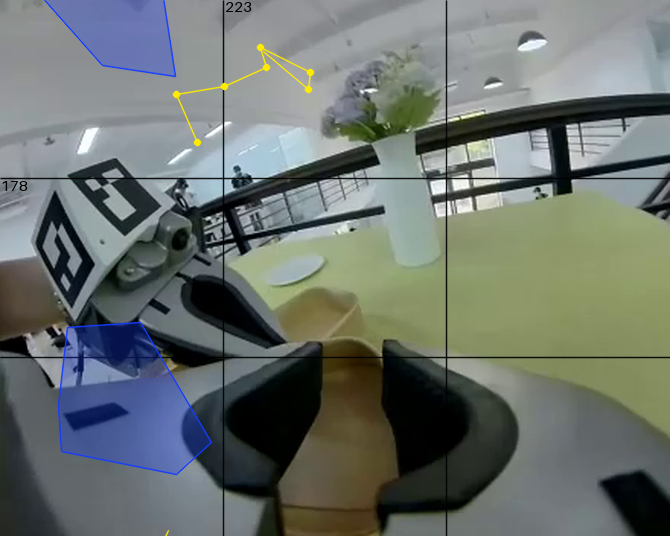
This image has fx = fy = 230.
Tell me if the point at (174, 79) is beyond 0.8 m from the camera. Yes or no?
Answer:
yes
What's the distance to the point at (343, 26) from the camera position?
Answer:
~2.7 m
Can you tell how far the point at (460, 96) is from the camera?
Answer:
~4.4 m
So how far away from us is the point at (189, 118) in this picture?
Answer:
~2.3 m
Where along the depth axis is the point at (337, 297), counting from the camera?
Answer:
~0.3 m
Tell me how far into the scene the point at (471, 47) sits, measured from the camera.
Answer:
~3.1 m
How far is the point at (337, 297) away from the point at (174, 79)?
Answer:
~3.4 m
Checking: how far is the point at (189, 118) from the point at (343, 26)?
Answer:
~3.1 m
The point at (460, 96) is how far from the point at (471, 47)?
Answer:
~1.4 m
